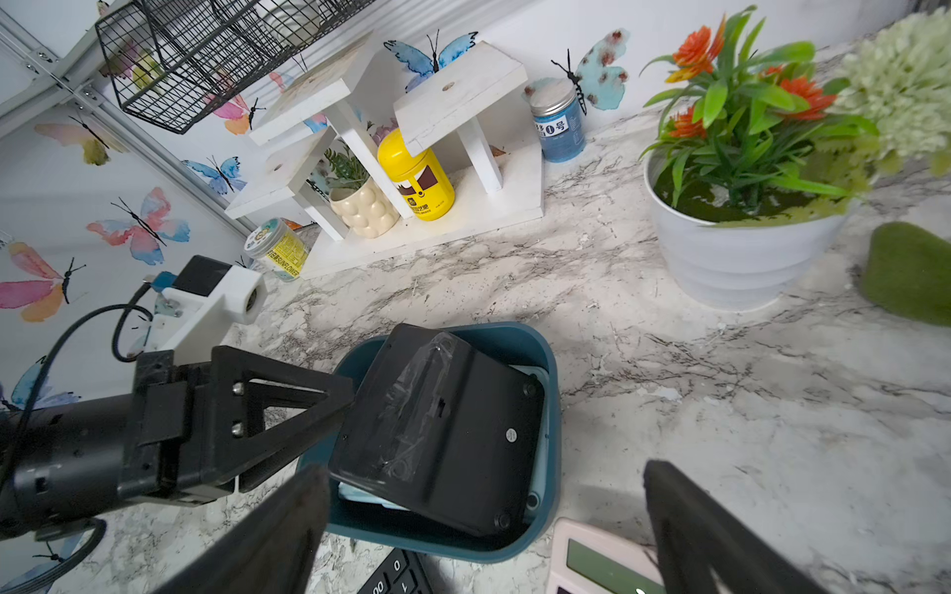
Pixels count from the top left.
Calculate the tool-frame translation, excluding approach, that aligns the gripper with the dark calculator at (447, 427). left 0.9 in, then down 3.8 in
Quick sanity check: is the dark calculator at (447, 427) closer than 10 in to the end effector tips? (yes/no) yes
